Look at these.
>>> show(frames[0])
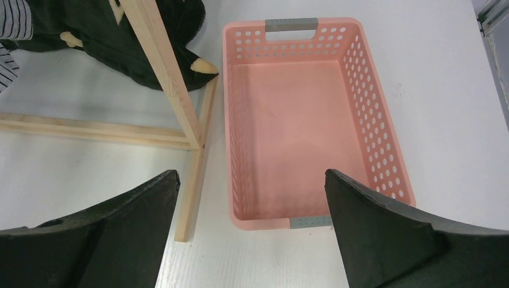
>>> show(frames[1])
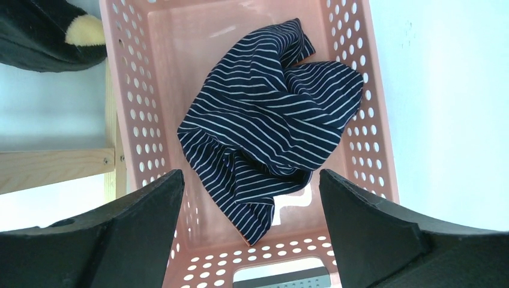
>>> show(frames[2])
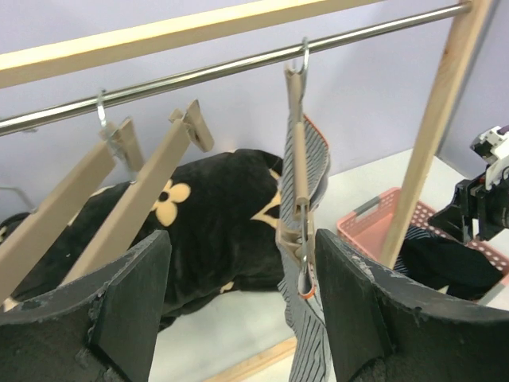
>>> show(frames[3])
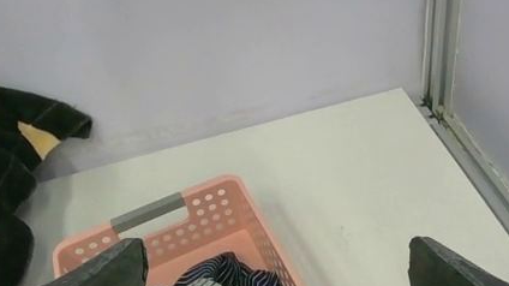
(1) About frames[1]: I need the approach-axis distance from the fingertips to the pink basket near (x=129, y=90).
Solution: 8.9 centimetres
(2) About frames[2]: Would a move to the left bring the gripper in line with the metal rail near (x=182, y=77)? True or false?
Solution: true
